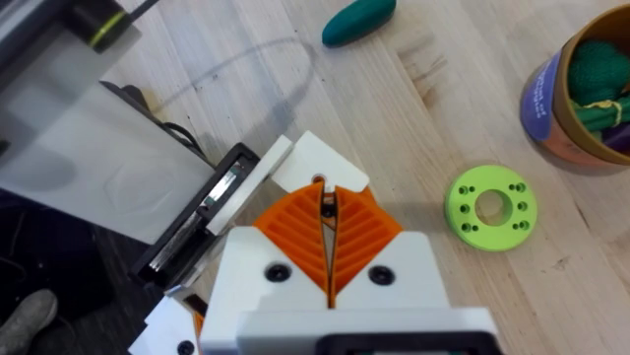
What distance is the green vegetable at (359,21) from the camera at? 36.2 centimetres.
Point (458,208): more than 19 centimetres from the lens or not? Yes.
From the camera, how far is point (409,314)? 9.7 centimetres.
